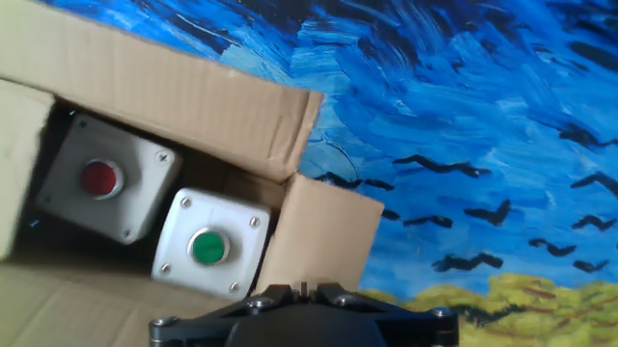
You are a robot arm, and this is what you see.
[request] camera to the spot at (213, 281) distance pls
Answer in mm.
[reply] That's 326 mm.
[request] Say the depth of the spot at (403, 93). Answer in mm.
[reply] Roughly 424 mm from the viewpoint.
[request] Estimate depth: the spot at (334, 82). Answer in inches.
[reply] It's roughly 16.5 in from the lens.
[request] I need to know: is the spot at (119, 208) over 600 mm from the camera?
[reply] nope
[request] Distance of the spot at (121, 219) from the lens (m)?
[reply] Depth: 0.315 m.
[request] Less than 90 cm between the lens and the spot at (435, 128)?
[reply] yep
